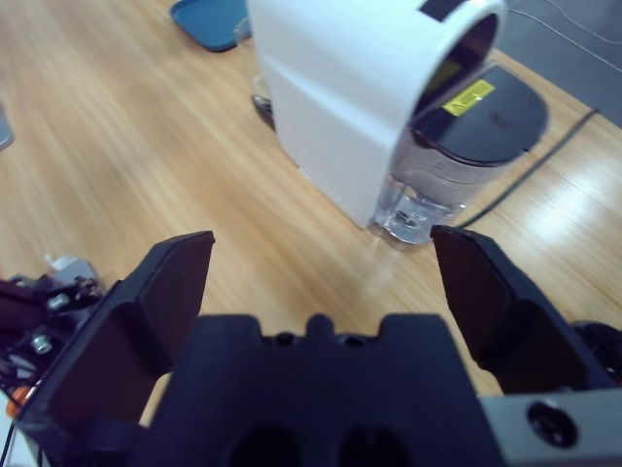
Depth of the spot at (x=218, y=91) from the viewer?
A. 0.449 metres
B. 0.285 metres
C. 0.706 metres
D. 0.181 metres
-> A.
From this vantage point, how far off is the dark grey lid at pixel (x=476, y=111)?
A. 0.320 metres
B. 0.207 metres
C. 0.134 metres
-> B.
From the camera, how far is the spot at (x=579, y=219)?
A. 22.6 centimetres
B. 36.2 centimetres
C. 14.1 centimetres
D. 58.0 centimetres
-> B.
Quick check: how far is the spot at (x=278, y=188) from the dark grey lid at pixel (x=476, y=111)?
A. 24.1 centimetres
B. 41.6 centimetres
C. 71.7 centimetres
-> A.
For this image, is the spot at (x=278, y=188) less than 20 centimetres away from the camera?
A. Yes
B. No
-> B.
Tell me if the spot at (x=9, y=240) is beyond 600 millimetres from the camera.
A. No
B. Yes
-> A.
